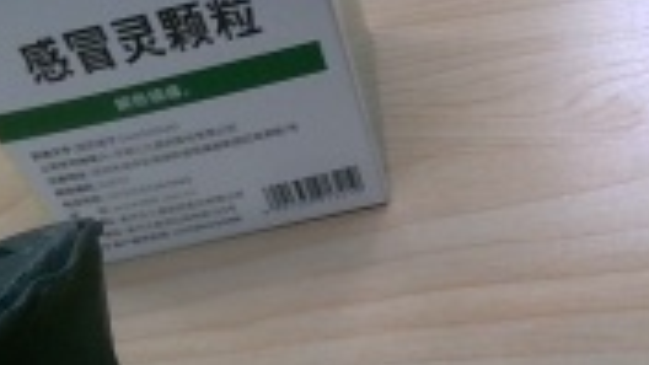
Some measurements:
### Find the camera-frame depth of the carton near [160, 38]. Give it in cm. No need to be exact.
Depth: 16 cm.

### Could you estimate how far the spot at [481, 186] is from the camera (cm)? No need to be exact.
I'd say 19 cm.

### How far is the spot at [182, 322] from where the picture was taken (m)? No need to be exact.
The depth is 0.18 m.

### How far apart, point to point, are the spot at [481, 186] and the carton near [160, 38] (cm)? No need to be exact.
Close to 8 cm.

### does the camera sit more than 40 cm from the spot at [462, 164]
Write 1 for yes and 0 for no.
0

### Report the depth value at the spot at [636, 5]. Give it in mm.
About 228 mm from the camera.

